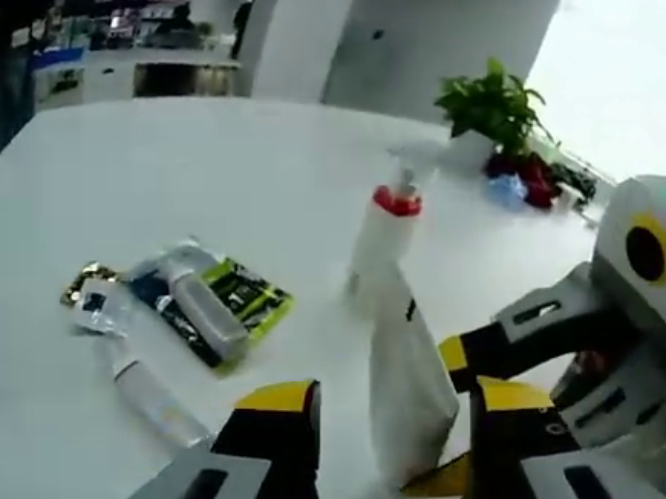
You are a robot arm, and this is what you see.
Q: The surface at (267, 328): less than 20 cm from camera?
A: No
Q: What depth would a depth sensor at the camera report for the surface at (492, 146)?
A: 90 cm
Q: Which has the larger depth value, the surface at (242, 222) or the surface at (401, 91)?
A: The surface at (401, 91)
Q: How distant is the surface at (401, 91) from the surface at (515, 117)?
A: 214 cm
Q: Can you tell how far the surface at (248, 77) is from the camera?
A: 245 cm
